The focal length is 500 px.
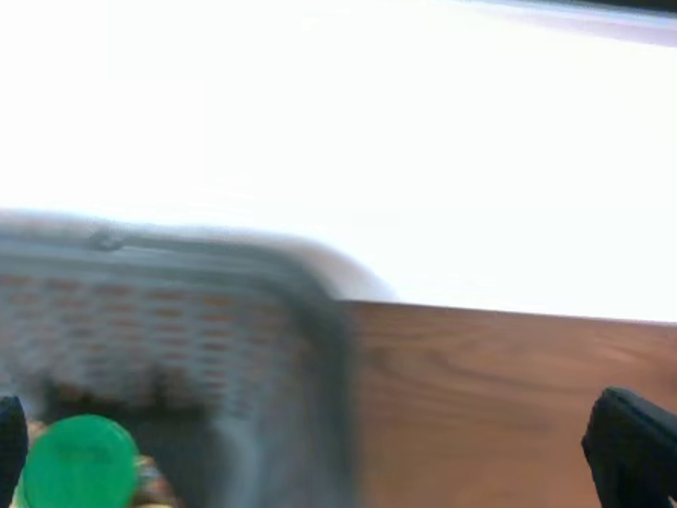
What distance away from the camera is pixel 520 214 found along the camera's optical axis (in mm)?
534

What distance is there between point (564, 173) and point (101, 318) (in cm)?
43.5

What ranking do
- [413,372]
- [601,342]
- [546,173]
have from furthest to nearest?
1. [601,342]
2. [413,372]
3. [546,173]

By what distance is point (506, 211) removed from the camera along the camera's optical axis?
0.53 meters

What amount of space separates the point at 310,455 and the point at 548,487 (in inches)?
14.85

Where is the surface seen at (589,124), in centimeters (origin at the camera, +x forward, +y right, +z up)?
(44.4, 21.5, 11.2)

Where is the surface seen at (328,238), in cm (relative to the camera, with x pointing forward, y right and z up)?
(55.5, -1.2, 1.7)

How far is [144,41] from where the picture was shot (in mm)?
346

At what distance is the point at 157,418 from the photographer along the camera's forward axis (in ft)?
1.59

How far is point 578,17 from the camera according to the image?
14.38 inches

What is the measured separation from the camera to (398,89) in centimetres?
40.0

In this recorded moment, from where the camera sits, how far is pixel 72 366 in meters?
0.42

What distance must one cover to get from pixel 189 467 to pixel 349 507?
10.50 inches

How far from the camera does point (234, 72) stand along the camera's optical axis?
374 millimetres

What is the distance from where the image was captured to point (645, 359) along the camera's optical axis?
0.68 metres

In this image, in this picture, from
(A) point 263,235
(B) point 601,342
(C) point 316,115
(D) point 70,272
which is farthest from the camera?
(B) point 601,342

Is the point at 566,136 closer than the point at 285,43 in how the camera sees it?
No

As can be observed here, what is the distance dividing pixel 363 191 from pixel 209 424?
0.920ft

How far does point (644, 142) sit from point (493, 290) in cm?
24.9

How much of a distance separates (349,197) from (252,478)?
0.942 feet

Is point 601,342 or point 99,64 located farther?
point 601,342

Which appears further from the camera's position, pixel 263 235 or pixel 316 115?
pixel 263 235

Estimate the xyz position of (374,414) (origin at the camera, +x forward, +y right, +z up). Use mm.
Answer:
(572, 40, -184)
